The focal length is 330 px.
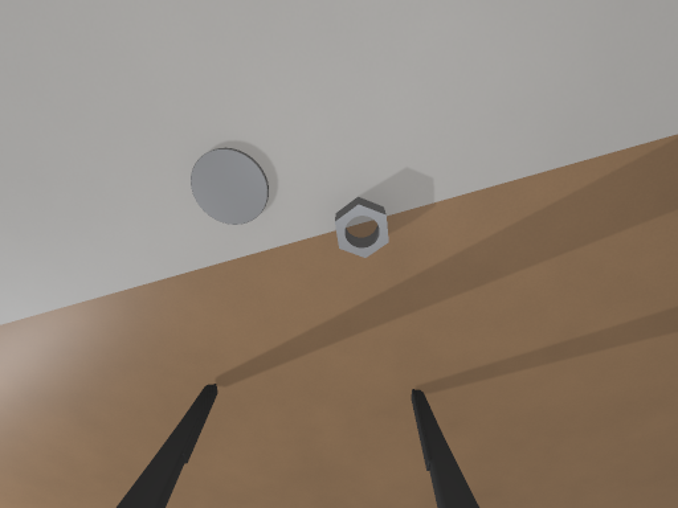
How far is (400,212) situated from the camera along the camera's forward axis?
108 mm

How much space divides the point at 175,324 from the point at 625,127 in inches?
6.61

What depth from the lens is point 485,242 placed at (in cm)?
11.2

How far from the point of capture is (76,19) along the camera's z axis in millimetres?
87

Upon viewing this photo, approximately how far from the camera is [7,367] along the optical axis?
0.146 m

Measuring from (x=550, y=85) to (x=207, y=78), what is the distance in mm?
96

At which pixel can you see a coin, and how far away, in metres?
(229,185), 0.104 metres

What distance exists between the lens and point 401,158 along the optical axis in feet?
0.330

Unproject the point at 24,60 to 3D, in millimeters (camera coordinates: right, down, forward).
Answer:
(-89, -55, 92)

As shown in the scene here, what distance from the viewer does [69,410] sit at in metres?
0.158

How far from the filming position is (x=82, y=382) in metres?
0.149

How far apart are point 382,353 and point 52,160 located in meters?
0.135

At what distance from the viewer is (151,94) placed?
9.5cm

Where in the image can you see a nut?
(363, 242)

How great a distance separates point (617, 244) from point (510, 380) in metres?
0.068

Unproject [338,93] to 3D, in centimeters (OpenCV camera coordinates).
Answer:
(0.0, -4.6, 9.3)
